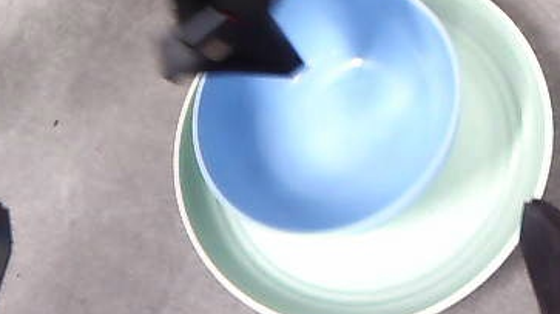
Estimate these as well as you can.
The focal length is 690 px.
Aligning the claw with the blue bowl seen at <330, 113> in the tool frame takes 3.6 cm right and 9.8 cm down.
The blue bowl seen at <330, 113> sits 26.8 cm from the gripper's fingertips.
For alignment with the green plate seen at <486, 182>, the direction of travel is right.
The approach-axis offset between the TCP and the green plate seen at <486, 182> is 19.1 cm.
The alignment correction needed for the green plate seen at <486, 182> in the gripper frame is 10.8 cm right and 10.9 cm down.
